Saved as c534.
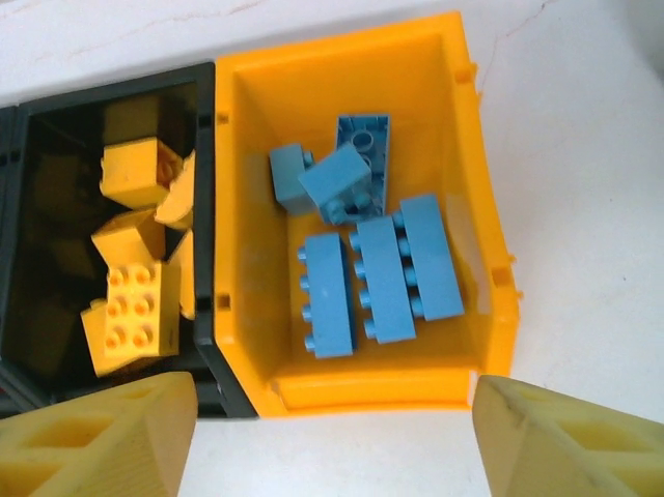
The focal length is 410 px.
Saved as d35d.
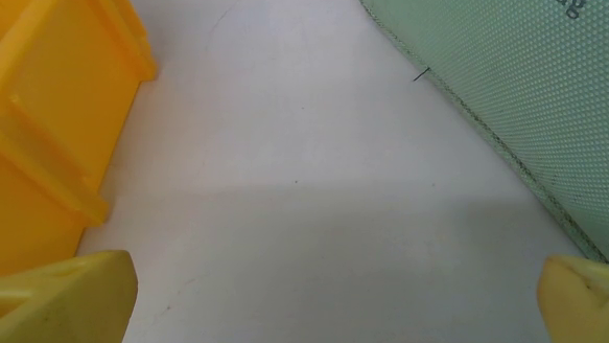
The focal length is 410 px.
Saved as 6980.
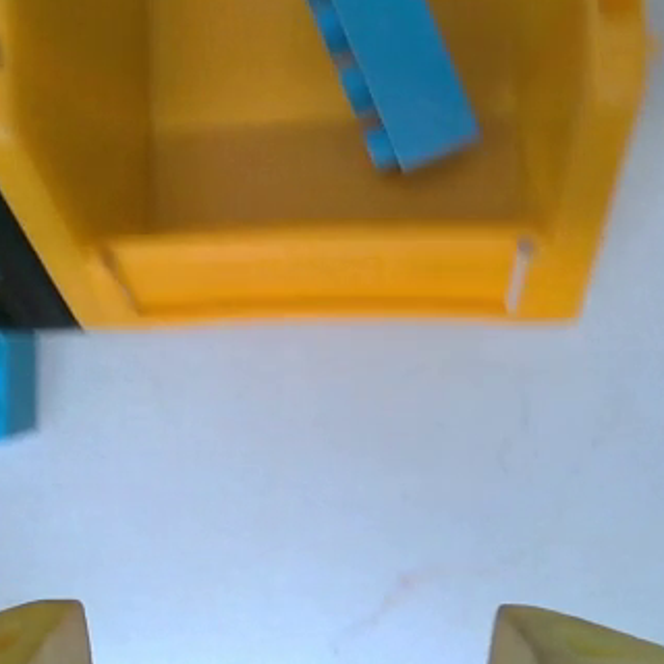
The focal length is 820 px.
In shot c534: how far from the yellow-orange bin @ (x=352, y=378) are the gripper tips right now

9.9 cm in a straight line.

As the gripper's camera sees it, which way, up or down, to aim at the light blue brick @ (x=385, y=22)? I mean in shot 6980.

The gripper should go up.

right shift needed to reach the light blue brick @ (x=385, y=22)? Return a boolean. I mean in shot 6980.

True

